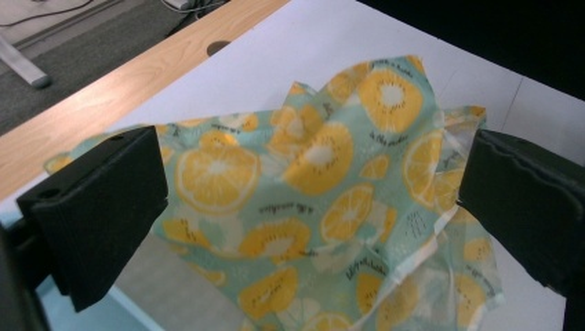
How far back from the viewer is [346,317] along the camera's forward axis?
0.233 meters

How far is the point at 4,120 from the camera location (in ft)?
3.612

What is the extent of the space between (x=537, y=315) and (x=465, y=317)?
8.8cm

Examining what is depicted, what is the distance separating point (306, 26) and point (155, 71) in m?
0.250

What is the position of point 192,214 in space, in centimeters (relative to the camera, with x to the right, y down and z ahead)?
(-7.4, 3.6, 22.2)

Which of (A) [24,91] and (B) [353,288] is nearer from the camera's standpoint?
(B) [353,288]

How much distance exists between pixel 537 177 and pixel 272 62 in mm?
414

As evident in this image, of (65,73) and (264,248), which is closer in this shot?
(264,248)

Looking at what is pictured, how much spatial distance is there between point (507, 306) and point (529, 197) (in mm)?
297

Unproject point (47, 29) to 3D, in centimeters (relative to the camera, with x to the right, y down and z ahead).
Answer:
(-113.8, -63.3, 138.1)

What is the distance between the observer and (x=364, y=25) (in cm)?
51.2

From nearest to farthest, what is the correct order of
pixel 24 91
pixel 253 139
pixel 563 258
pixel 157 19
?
pixel 563 258 → pixel 253 139 → pixel 24 91 → pixel 157 19

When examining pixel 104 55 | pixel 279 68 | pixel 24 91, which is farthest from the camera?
pixel 104 55

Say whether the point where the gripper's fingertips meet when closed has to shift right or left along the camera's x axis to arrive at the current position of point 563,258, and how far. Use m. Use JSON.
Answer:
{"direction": "right", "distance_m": 0.049}

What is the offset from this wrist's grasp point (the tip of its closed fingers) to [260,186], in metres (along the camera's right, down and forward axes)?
(-0.028, 0.020, 0.111)

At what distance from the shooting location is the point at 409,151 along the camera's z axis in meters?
0.235

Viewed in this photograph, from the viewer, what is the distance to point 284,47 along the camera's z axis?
46.0 centimetres

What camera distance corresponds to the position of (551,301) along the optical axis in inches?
11.48

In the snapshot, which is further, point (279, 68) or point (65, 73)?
point (65, 73)

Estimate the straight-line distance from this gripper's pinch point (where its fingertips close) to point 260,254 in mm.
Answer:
154

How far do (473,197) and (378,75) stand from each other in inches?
6.64

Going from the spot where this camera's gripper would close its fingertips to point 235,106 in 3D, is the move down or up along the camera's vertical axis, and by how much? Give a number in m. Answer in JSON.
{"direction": "up", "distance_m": 0.071}

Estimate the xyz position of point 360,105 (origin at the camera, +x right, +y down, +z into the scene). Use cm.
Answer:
(5.2, -4.6, 22.7)

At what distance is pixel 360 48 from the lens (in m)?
0.475

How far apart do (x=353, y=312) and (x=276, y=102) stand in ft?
0.867

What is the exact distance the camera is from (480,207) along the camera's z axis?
0.262 ft

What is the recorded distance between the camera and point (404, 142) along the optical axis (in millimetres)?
232
